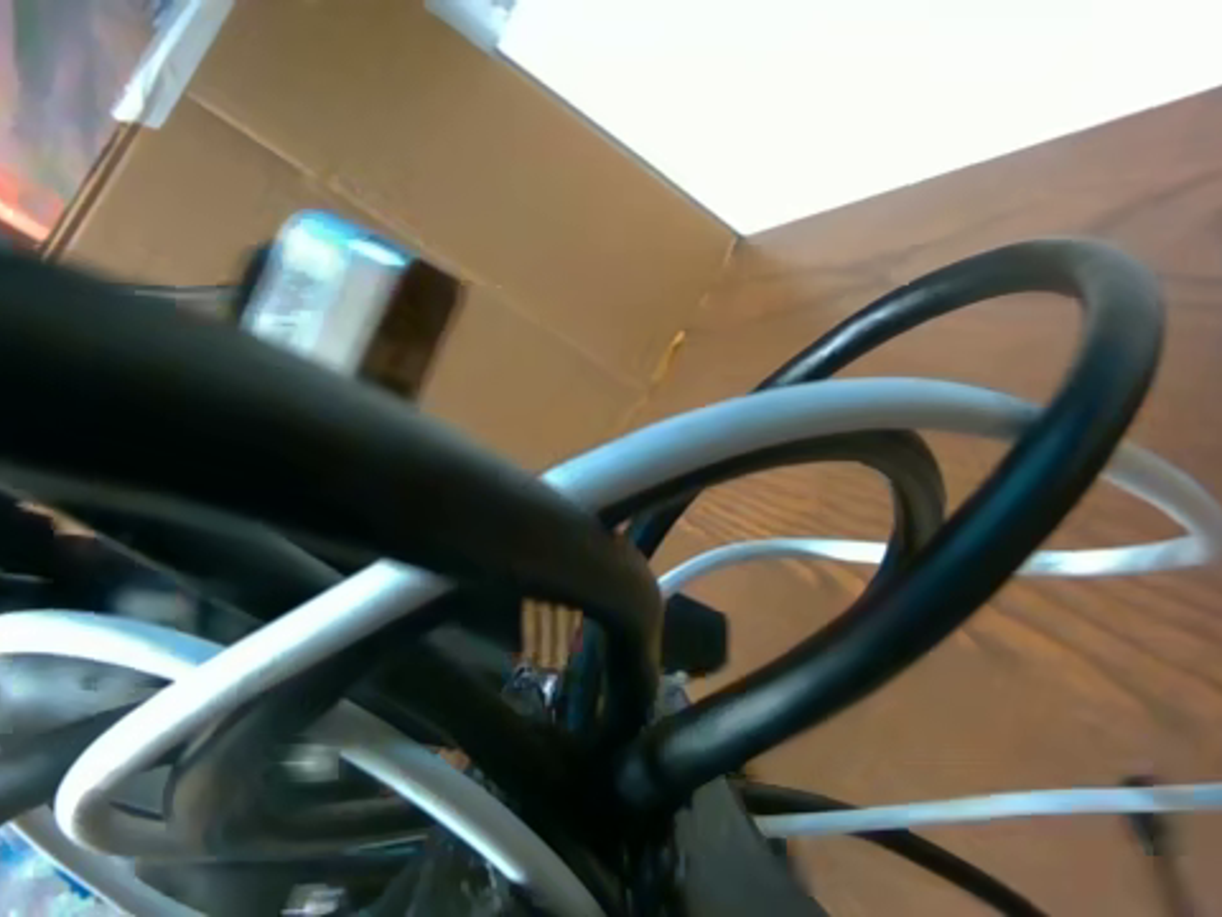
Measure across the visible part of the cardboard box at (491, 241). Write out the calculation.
True size: about 57.2 cm
Endpoints: (182, 102), (681, 327)
Size in the image = sqrt((681 - 182)^2 + (327 - 102)^2) = 547 px
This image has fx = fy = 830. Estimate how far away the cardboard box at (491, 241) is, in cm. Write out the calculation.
Distance = focal length * true size / size in the image = 830 * 57.2 / 547 = 86.8 cm
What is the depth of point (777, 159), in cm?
79.2
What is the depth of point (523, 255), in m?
0.912
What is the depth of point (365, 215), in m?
0.862
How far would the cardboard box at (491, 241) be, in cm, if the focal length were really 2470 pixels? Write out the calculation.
Distance = focal length * true size / size in the image = 2470 * 57.2 / 547 = 258.3 cm
